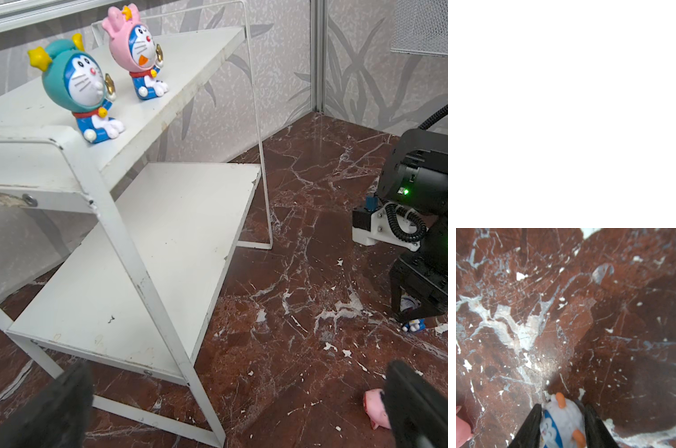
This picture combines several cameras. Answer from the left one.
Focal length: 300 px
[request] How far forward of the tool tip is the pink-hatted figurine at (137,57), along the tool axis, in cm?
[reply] About 14.7 cm, forward only.
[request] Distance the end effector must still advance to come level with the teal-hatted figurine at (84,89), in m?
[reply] About 0.096 m.
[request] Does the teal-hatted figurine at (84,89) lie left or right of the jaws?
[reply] I'm going with left.
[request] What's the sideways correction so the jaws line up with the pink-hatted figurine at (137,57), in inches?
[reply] My estimate is 2.4 in to the left.
